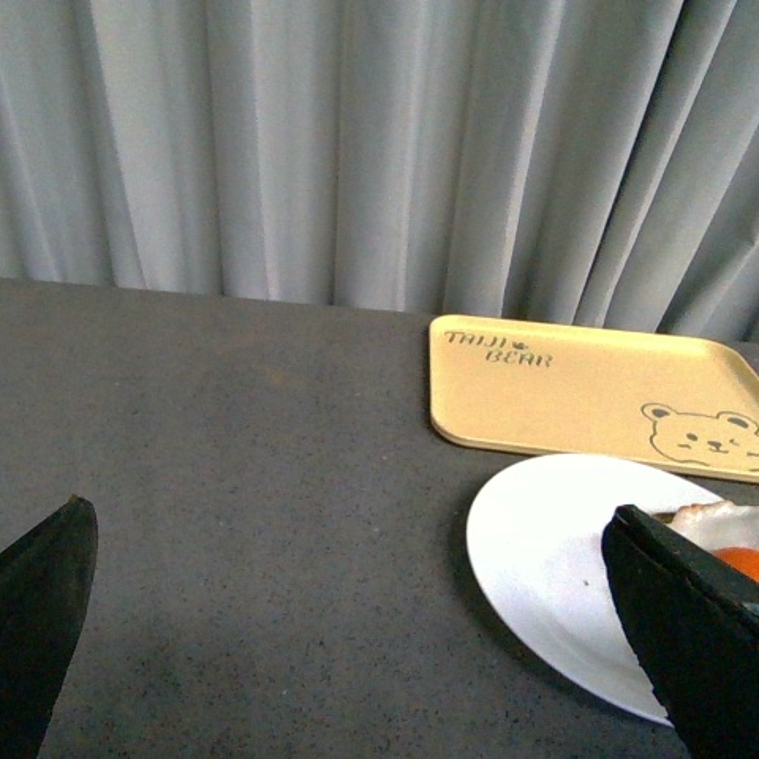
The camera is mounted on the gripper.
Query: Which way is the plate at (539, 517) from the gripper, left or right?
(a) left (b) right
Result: b
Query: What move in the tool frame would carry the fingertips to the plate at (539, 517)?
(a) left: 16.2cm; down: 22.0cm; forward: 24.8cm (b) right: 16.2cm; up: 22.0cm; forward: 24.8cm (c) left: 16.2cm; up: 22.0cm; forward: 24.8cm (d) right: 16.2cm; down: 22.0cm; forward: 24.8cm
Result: d
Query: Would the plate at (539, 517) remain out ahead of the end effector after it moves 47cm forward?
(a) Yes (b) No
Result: b
